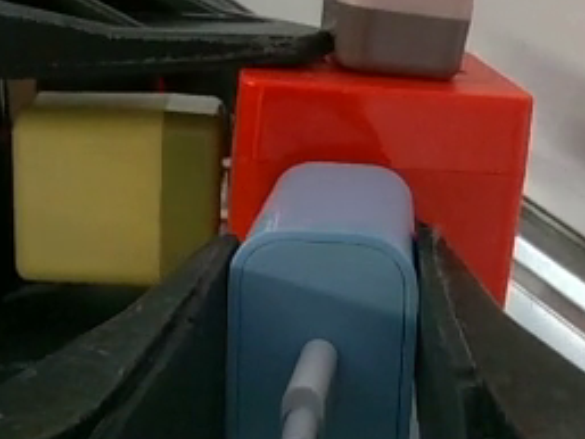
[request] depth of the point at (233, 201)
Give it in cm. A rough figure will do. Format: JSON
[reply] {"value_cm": 17}
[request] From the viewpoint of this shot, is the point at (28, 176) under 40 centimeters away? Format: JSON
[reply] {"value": true}
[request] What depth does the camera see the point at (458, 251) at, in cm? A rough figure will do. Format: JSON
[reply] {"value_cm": 17}
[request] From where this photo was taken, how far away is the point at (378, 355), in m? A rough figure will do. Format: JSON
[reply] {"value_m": 0.13}
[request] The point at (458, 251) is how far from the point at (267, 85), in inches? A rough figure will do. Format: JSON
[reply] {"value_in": 2}
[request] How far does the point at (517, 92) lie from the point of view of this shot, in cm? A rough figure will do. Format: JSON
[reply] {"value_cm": 17}
